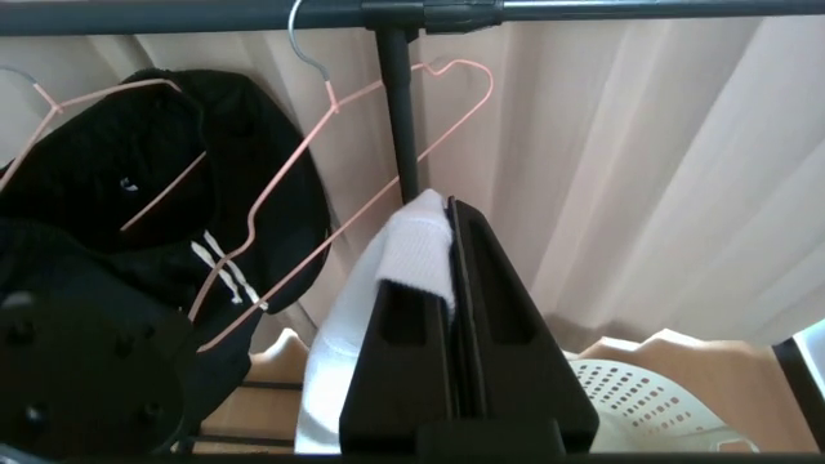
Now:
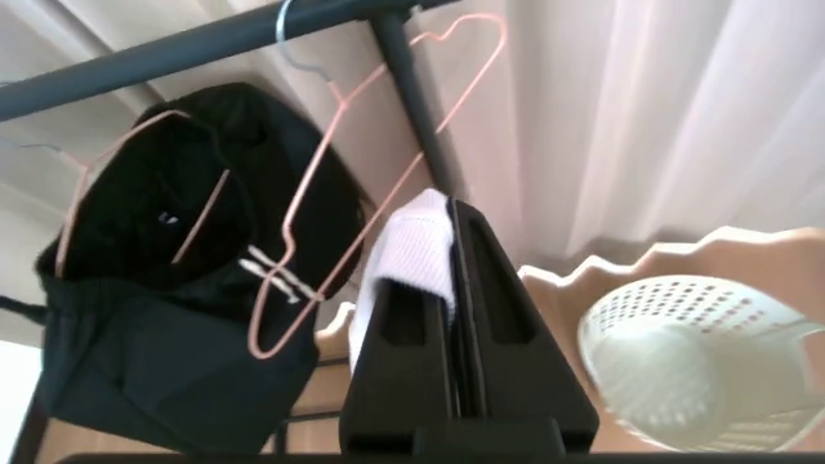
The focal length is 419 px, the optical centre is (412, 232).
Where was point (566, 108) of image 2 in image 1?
[542, 178]
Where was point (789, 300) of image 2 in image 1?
[714, 408]
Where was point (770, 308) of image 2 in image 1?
[696, 411]
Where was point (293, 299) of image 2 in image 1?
[236, 299]
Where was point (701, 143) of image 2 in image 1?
[658, 240]
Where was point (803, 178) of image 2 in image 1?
[741, 294]
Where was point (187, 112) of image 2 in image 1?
[179, 86]
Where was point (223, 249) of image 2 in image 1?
[177, 231]
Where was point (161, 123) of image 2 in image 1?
[150, 88]
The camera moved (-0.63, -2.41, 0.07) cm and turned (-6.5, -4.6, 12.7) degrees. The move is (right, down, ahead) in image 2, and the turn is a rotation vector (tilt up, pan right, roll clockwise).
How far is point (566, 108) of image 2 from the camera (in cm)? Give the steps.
In image 1: (542, 178)
Lens distortion: small
With the camera's turn undone = (542, 178) rotated by (6.5, 4.6, -12.7) degrees = (562, 94)
Shift in y = 94 - 108 = -14 px
Pixels from centre = 94 - 232 = -138 px
Depth = (focal length * move down - pixels from centre * move ahead) / shift = (419 * (-2.41) - (-138) * 0.07) / (-14) = (-1009.79 - (-9.66)) / (-14) = -1000.13 / (-14) = 71.4 cm
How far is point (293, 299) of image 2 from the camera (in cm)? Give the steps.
In image 1: (236, 299)
Lens distortion: small
With the camera's turn undone = (236, 299) rotated by (6.5, 4.6, -12.7) degrees = (289, 282)
Shift in y = 282 - 299 = -17 px
Pixels from centre = 282 - 232 = 50 px
Depth = (focal length * move down - pixels from centre * move ahead) / shift = (419 * (-2.41) - 50 * 0.07) / (-17) = (-1009.79 - 3.5) / (-17) = -1013.29 / (-17) = 59.6 cm
